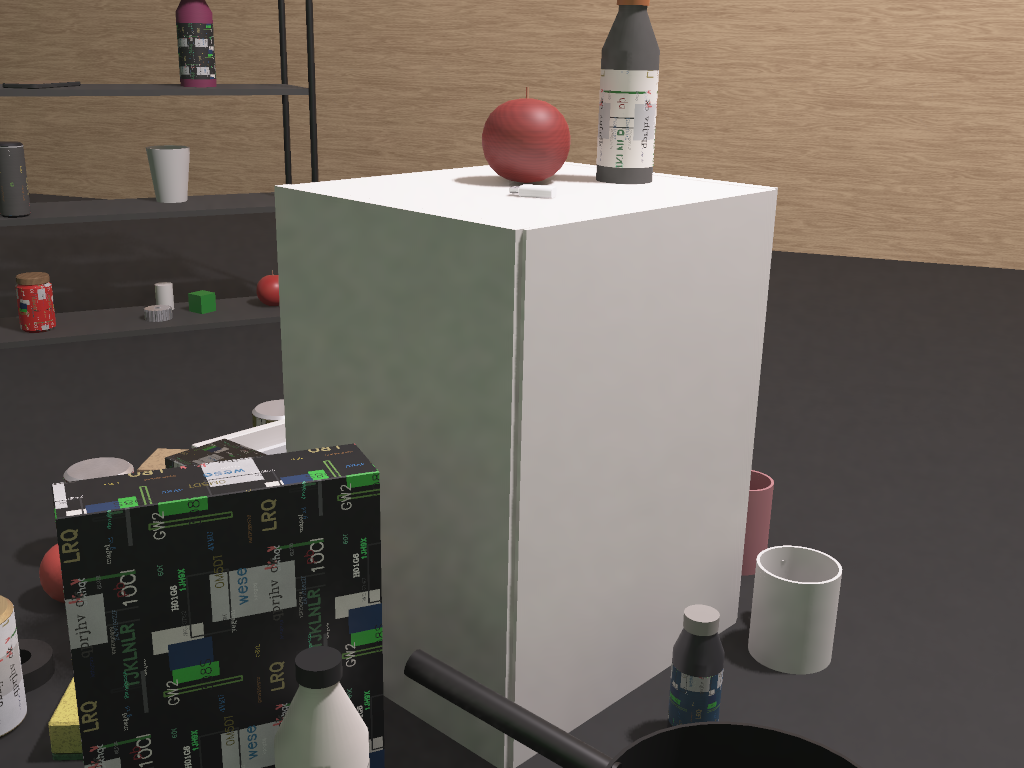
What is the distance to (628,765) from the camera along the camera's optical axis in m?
0.760

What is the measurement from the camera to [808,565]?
1102mm

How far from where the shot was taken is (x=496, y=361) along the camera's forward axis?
0.812 meters

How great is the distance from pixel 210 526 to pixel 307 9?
65.33 inches

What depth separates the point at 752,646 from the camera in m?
1.084

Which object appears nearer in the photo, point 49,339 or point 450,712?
point 450,712

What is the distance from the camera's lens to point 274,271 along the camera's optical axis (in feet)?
9.031

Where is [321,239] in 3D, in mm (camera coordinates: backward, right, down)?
(-929, -162, -123)

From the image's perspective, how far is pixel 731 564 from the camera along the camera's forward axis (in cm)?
111.1

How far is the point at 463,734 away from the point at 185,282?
6.273 feet

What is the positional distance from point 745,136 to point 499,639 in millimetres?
2492

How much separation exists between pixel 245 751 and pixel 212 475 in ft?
0.643

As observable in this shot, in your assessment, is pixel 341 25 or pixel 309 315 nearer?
pixel 309 315

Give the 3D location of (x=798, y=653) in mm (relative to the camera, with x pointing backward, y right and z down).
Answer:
(-1050, 275, 259)

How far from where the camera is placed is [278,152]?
11.716ft

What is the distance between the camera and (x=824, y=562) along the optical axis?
1.088 meters

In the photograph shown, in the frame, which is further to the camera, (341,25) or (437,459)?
(341,25)
